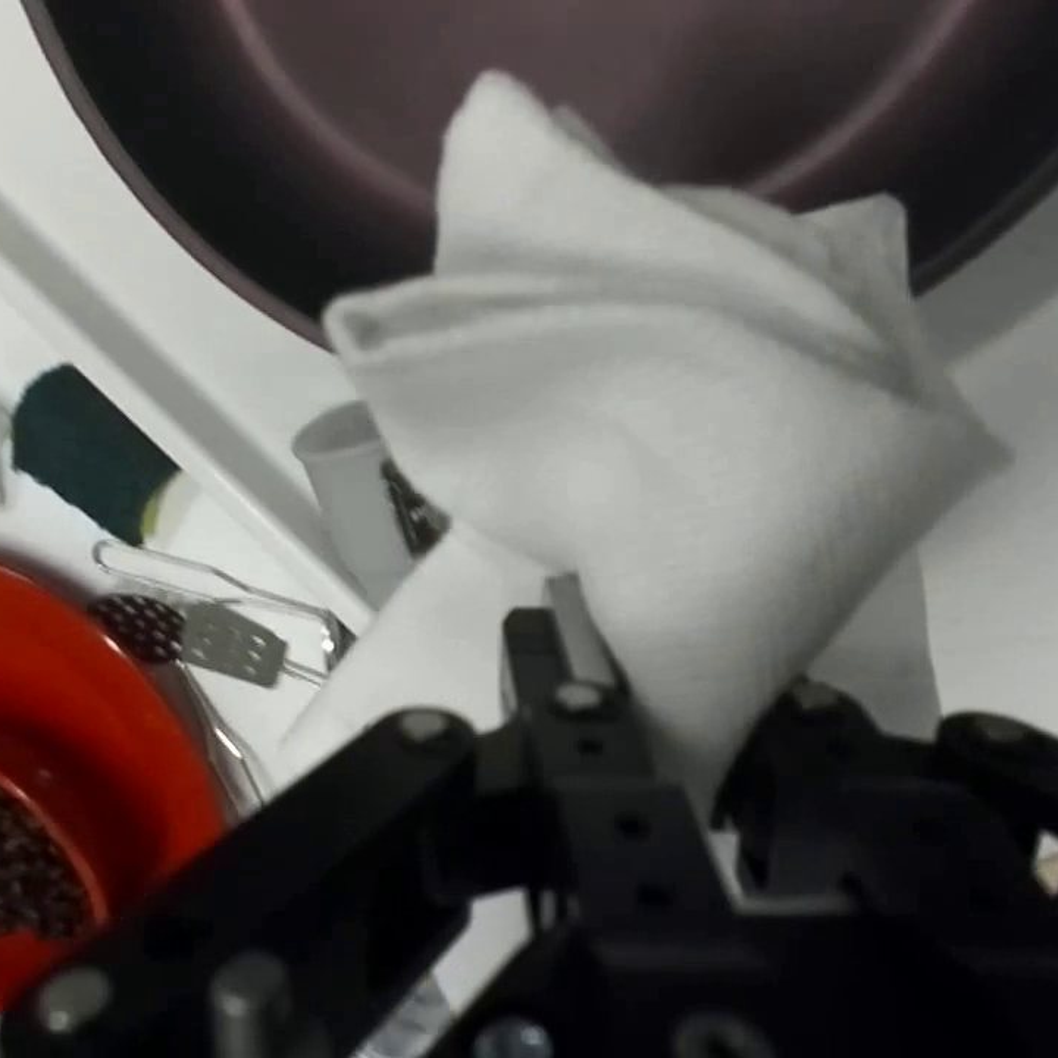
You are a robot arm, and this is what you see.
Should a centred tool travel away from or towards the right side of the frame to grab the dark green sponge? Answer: away from
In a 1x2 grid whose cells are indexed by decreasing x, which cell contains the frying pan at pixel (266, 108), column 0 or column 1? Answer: column 1
